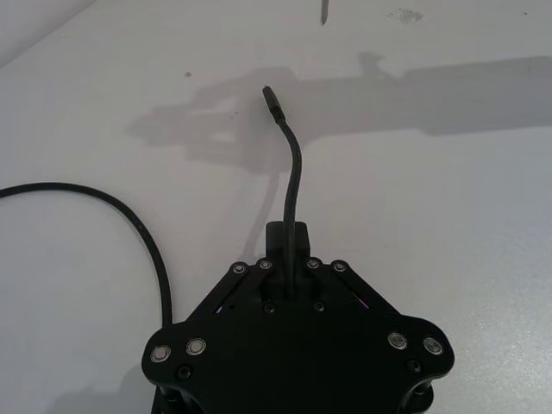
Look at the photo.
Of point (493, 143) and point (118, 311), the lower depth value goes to point (118, 311).
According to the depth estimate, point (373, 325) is 10.4 centimetres from the camera.
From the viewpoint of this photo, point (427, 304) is 18.5 centimetres away.
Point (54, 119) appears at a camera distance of 26.7 centimetres.
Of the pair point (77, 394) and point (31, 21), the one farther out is point (31, 21).
